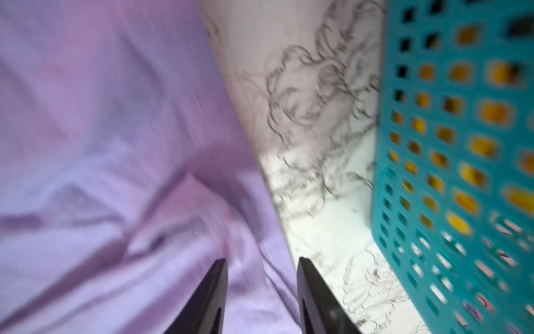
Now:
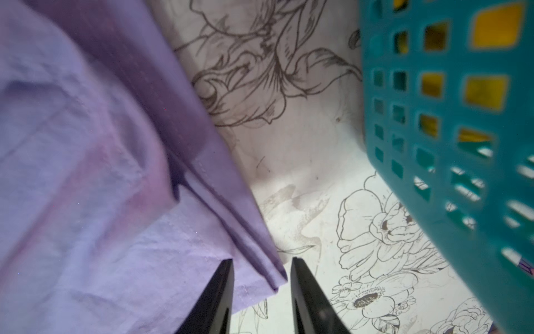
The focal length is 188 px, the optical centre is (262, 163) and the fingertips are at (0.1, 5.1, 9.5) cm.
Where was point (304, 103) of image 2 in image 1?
[335, 203]
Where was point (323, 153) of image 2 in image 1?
[342, 231]
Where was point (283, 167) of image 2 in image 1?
[315, 242]
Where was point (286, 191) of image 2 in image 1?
[315, 255]
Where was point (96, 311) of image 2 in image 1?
out of view
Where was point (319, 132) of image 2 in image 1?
[342, 219]
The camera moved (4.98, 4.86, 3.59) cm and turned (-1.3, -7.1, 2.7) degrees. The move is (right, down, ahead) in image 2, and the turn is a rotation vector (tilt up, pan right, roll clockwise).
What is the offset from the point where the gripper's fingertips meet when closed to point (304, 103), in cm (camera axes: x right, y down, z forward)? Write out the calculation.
Match in image 1: (335, 203)
Lens distortion: small, but non-square pixels can throw off triangulation
Depth ≈ 9.3 cm
Right of the camera ≈ 2.1 cm
Down from the camera ≈ -2.8 cm
Offset = (right, down, depth) - fingertips = (2.1, -2.8, 9.3) - (0.1, 5.1, 9.5) = (2.0, -7.9, -0.2) cm
Would closing now pinch that exact spot? no
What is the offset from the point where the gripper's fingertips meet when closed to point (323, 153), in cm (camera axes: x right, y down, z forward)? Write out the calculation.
Match in image 1: (342, 231)
Lens distortion: small, but non-square pixels can throw off triangulation
Depth ≈ 10.5 cm
Right of the camera = (x - centre x) · depth / focal length = (323 - 262) · 10.5 / 188 = 3.4 cm
Down from the camera = (y - centre y) · depth / focal length = (153 - 163) · 10.5 / 188 = -0.6 cm
Offset = (right, down, depth) - fingertips = (3.4, -0.6, 10.5) - (0.1, 5.1, 9.5) = (3.3, -5.7, 1.0) cm
Would closing now pinch that exact spot? no
